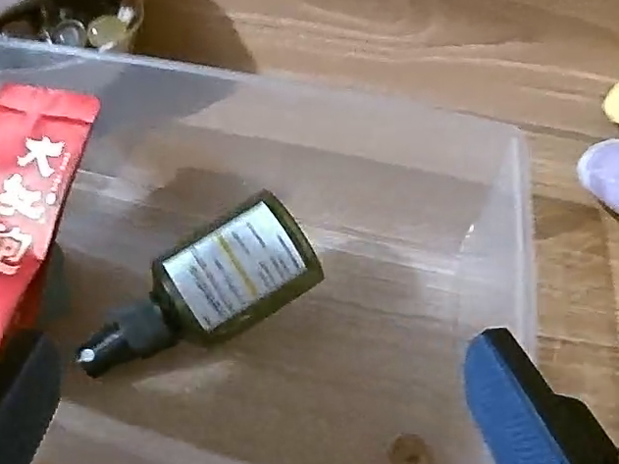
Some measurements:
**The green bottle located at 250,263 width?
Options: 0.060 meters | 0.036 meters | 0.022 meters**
0.036 meters

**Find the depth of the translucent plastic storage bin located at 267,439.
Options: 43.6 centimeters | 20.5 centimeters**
20.5 centimeters

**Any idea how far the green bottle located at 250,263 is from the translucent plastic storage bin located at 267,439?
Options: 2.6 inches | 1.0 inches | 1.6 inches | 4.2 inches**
2.6 inches

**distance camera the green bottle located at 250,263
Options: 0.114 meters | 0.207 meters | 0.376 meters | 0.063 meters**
0.207 meters

